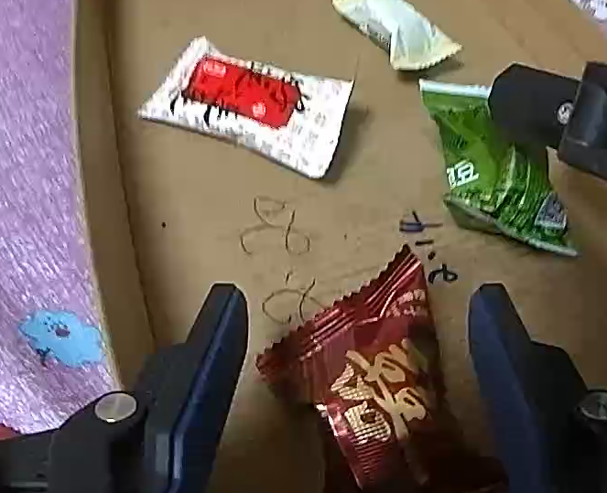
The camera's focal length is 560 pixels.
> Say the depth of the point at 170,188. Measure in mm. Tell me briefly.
Depth: 185 mm.
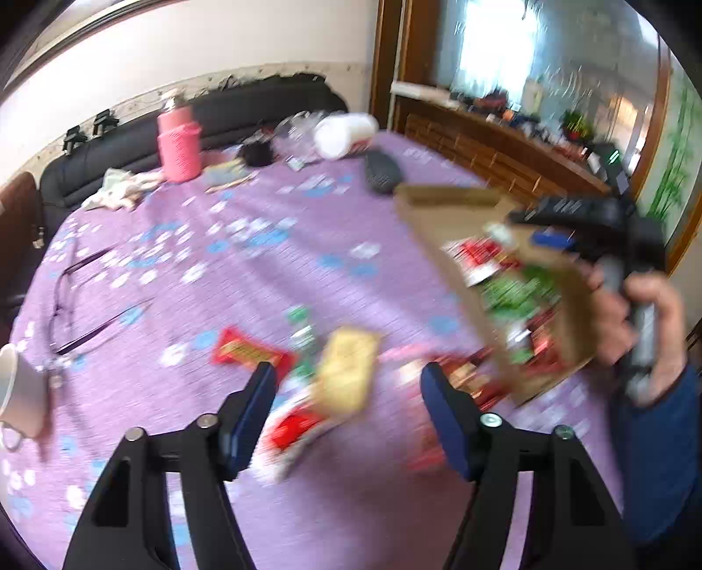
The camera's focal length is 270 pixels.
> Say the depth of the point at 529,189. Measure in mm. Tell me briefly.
Depth: 774 mm.
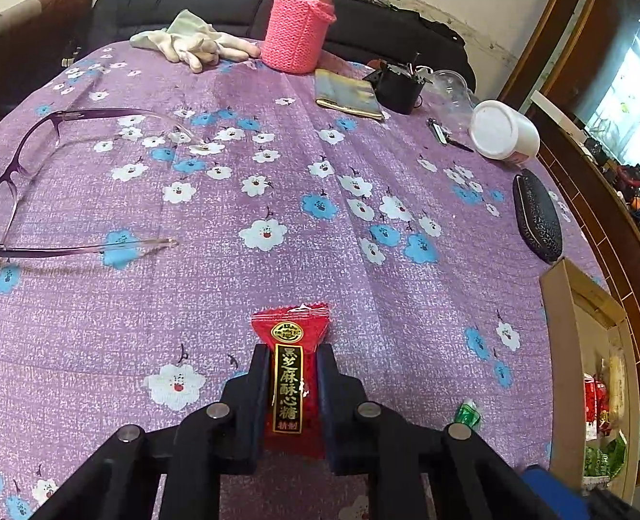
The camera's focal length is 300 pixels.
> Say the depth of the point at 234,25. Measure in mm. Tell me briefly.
Depth: 905 mm.
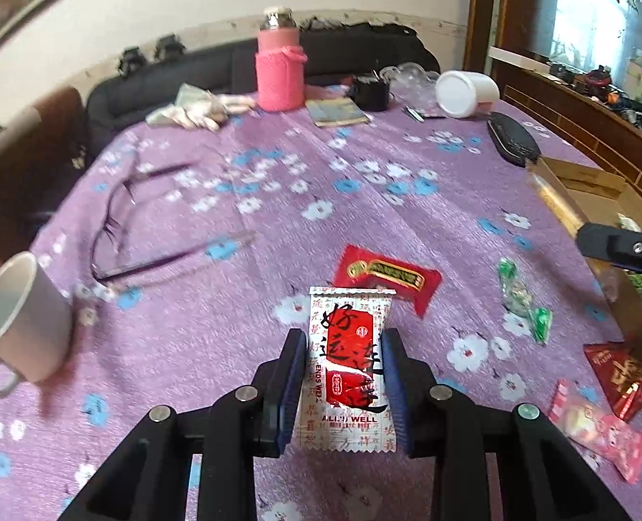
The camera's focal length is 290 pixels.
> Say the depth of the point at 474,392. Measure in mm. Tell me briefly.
Depth: 136 mm.
